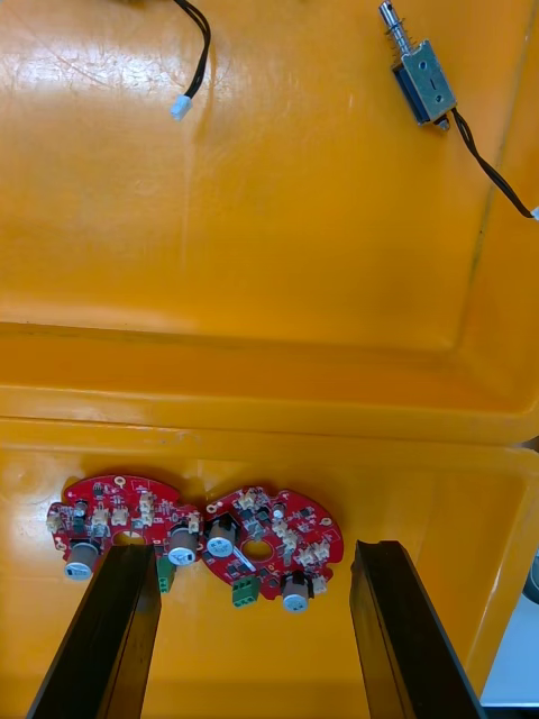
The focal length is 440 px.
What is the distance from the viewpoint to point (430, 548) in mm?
282

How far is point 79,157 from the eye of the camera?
207 millimetres

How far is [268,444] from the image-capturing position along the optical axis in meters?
0.187

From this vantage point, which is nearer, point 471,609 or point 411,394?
point 411,394

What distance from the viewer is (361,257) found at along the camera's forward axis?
0.748ft

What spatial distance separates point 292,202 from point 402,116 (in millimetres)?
65

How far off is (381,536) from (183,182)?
9.66 inches

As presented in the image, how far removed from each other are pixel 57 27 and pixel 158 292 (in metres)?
0.123

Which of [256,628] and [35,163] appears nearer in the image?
[35,163]

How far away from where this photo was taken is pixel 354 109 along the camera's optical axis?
0.205 metres

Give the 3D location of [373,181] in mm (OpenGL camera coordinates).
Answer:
(56, 82, -216)

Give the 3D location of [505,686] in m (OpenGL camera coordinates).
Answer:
(0.194, -0.266, -0.344)

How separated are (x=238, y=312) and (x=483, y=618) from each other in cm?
20.4

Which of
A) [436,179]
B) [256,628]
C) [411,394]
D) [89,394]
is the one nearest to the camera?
[89,394]

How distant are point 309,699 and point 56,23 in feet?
1.489

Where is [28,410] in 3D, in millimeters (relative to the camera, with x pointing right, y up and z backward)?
(-93, -25, -178)

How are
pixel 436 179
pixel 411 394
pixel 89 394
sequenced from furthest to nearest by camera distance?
pixel 436 179
pixel 411 394
pixel 89 394

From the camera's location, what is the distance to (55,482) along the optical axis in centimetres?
26.2

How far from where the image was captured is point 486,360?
0.223m

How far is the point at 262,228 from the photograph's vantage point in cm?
22.1

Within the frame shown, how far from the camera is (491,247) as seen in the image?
22.2 cm

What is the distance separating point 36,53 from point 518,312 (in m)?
0.245

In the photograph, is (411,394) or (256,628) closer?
(411,394)
